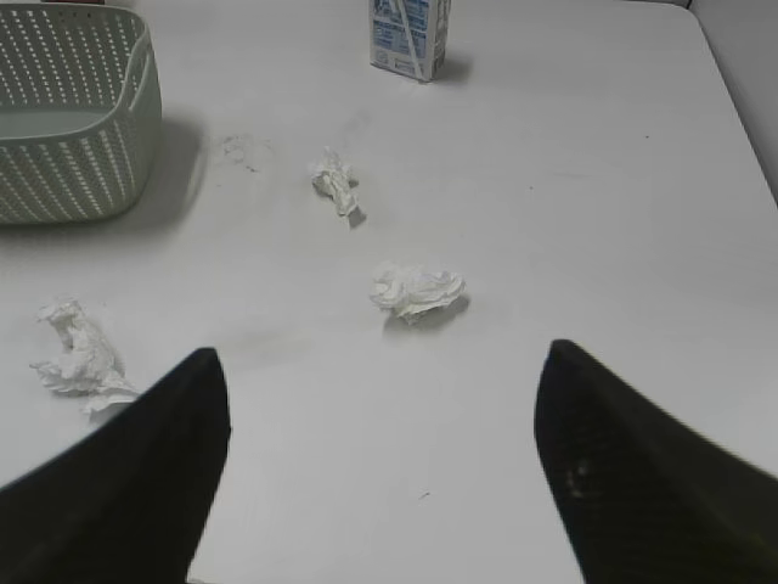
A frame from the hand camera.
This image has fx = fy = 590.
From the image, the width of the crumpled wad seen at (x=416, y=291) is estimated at 3.7 cm.
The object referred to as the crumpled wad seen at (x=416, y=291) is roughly 5.2 cm long.
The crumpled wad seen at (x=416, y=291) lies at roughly 37.3 cm from the camera.
